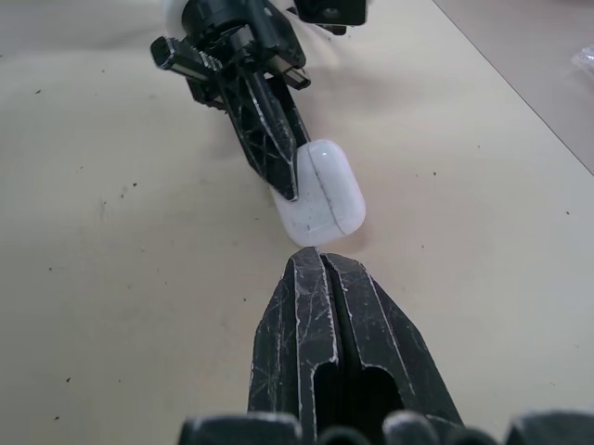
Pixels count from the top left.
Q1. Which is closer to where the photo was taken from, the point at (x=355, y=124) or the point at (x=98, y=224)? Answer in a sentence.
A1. Of the point at (x=355, y=124) and the point at (x=98, y=224), the shallower in depth is the point at (x=98, y=224).

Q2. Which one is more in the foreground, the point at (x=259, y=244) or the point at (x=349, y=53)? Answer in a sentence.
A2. In the depth comparison of the point at (x=259, y=244) and the point at (x=349, y=53), the closer one is the point at (x=259, y=244).

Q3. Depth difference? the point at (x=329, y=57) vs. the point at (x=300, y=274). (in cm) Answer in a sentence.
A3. Along the optical axis, the point at (x=329, y=57) lies beyond the point at (x=300, y=274) by 19.1 cm.

